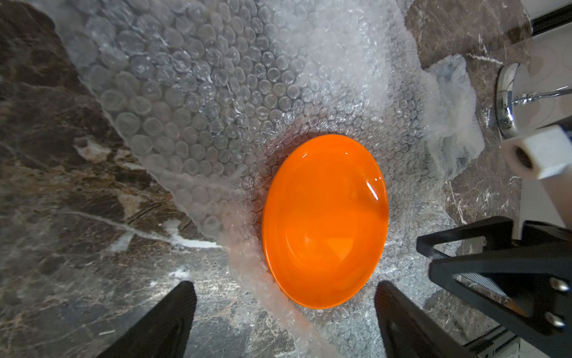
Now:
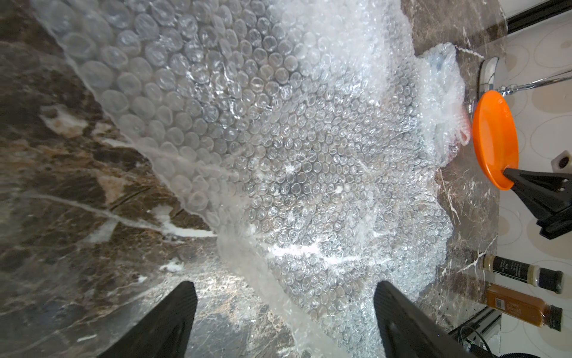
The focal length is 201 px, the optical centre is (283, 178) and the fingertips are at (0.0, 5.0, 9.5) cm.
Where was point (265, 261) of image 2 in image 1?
[266, 271]
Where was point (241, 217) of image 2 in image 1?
[244, 231]
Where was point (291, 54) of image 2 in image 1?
[293, 84]
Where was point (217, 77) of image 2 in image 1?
[227, 110]
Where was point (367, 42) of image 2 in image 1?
[367, 64]
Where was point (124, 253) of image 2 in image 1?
[138, 261]
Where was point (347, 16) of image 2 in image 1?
[347, 43]
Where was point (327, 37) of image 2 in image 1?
[328, 64]
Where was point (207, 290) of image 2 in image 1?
[210, 295]
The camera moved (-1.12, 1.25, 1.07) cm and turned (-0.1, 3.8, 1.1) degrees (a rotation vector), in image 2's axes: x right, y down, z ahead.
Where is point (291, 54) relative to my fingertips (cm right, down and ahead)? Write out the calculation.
Match in image 1: (293, 84)
Lens distortion: small, but non-square pixels can throw off triangulation
Estimated depth ≈ 14.4 cm
Right of the camera ≈ 0.6 cm
Down from the camera ≈ -8.3 cm
From the fingertips = (right, down, depth) − fingertips = (0.6, -8.3, 14.4) − (0.0, 5.0, 9.5) = (0.6, -13.3, 4.9) cm
Would the fingertips close on that exact spot? no
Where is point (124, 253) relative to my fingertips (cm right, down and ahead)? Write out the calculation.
Match in image 1: (138, 261)
Lens distortion: small, but non-square pixels can throw off triangulation
Estimated depth ≈ 11.4 cm
Right of the camera ≈ -9.1 cm
Down from the camera ≈ 4.0 cm
From the fingertips = (right, down, depth) − fingertips = (-9.1, 4.0, 11.4) − (0.0, 5.0, 9.5) = (-9.1, -1.0, 1.9) cm
Would the fingertips close on that exact spot? no
